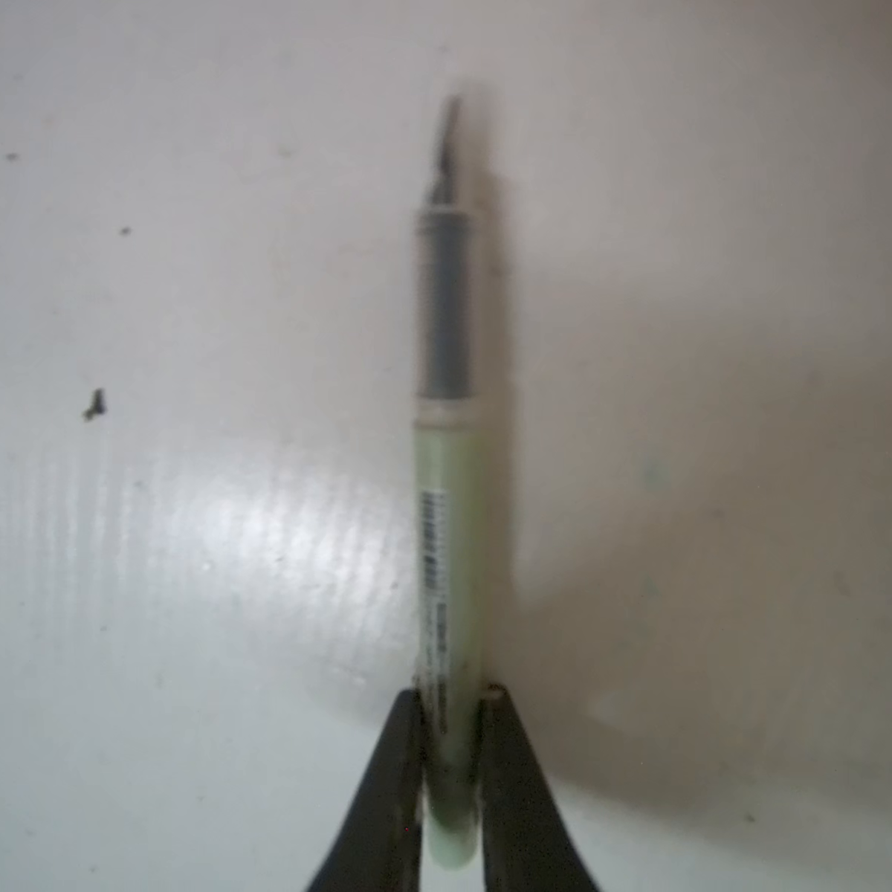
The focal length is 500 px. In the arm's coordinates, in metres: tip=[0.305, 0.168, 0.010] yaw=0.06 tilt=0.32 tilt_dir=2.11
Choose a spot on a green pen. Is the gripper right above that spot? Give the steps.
Green pen: pixel (450, 540)
Where the gripper would land: (448, 704)
Offset right in the picture ≈ 0.002 m
Offset up in the picture ≈ 0.035 m
Picture right, in the arm's axes = (cos(yaw), sin(yaw)) = (cos(0.06), sin(0.06)) = (0.998, 0.060)
Picture up, in the arm's axes = (-sin(yaw), cos(yaw)) = (-0.060, 0.998)
Move = offset right · picture right + offset up · picture up = 0.002 · (0.998, 0.060) + 0.035 · (-0.060, 0.998) = (0.000, 0.035) m
Target = tip + move = (0.305, 0.168) + (0.000, 0.035) = (0.305, 0.203) m
Length of the move = √(0.000² + 0.035²) = 0.035 m
Lined up (within 0.02 m)? 0.035 ≥ 0.02, so no
